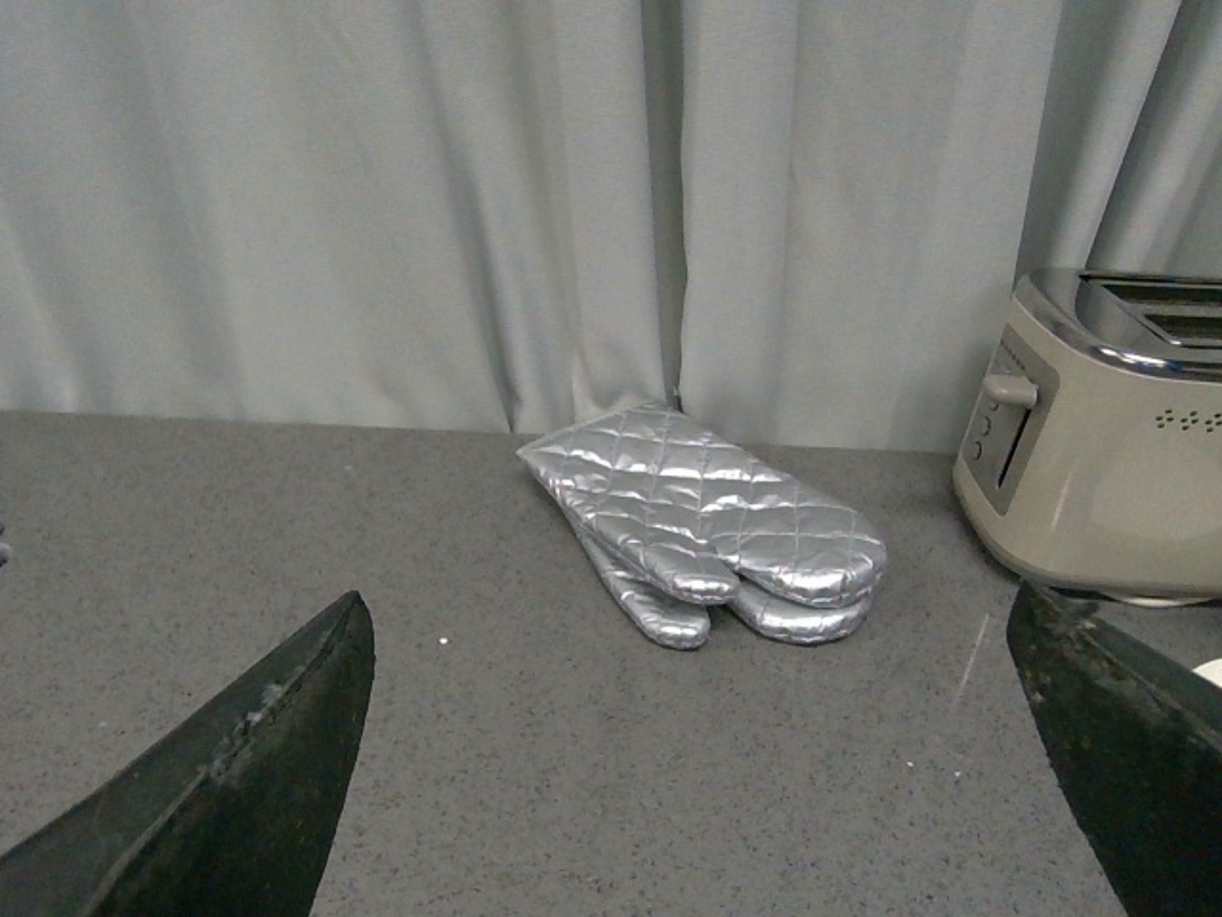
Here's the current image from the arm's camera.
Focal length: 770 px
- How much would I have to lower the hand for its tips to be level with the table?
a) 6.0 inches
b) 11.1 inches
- b
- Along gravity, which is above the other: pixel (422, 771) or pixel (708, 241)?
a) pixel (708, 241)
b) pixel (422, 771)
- a
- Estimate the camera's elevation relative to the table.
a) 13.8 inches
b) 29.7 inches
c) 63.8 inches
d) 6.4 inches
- a
